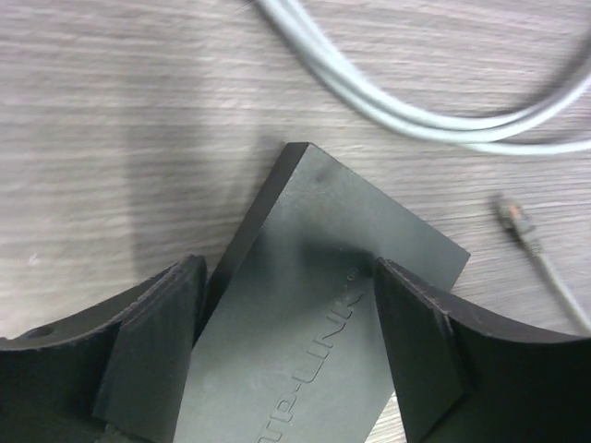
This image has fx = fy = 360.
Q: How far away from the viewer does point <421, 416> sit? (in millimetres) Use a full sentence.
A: The estimated depth of point <421, 416> from the camera is 98mm.
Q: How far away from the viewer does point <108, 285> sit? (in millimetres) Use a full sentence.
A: The estimated depth of point <108, 285> from the camera is 142mm.
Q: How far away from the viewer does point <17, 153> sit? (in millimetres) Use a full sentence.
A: The estimated depth of point <17, 153> from the camera is 123mm.
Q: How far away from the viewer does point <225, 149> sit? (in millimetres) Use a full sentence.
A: The estimated depth of point <225, 149> from the camera is 148mm.
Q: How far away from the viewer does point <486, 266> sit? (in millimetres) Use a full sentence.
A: The estimated depth of point <486, 266> from the camera is 213mm.
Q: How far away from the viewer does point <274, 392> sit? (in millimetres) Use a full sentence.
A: The estimated depth of point <274, 392> from the camera is 151mm.
